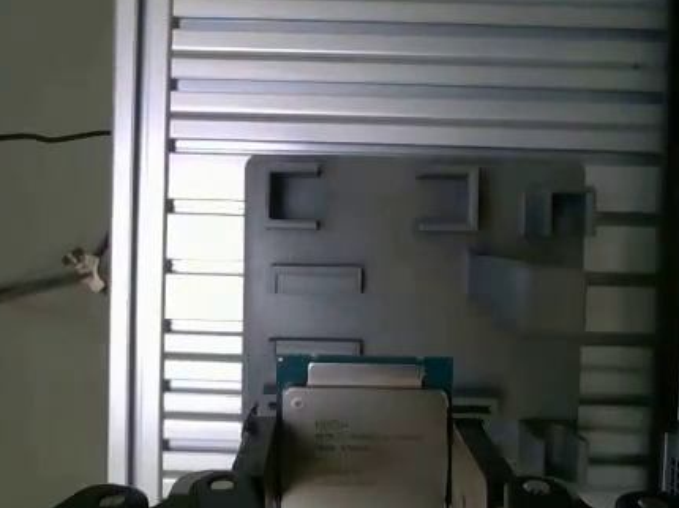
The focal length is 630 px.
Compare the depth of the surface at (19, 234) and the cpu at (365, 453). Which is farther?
the surface at (19, 234)
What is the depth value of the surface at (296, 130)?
40 centimeters
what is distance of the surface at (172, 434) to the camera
41 centimeters
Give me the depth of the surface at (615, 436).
42 centimeters
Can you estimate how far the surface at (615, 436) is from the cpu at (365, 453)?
32 centimeters
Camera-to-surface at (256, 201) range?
40 centimeters
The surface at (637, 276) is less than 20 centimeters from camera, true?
no
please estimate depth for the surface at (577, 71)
40 centimeters
